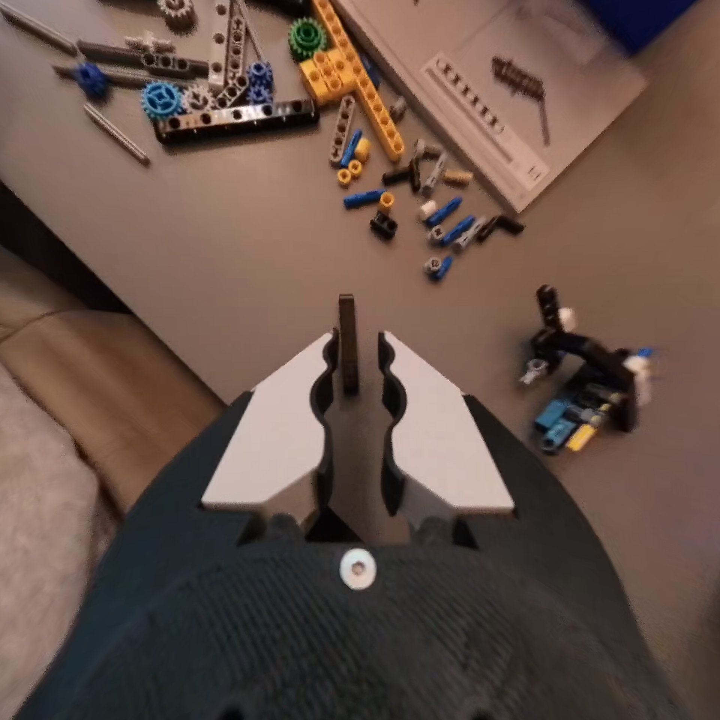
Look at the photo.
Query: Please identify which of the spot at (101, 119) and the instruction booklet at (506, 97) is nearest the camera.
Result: The spot at (101, 119) is closer to the camera.
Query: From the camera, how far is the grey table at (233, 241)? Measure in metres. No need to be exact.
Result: It's about 0.17 m away.
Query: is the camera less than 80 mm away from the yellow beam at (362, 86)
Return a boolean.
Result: False
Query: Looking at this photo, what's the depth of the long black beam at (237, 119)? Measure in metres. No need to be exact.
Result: Close to 0.17 m.
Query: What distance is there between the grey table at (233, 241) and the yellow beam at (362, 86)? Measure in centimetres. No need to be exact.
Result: Straight line: 12 cm.
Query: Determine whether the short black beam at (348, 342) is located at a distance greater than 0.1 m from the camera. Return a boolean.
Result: True
